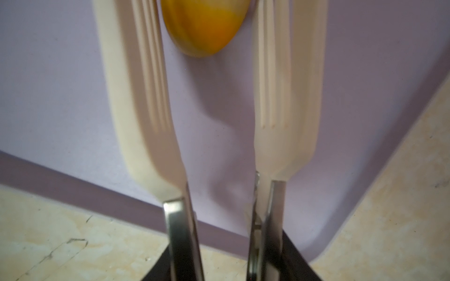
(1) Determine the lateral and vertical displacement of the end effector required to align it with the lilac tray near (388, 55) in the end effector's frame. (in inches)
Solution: Move 4.7 inches right and 3.4 inches up.
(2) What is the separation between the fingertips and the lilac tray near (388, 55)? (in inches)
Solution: About 6.3 inches from the lilac tray near (388, 55).
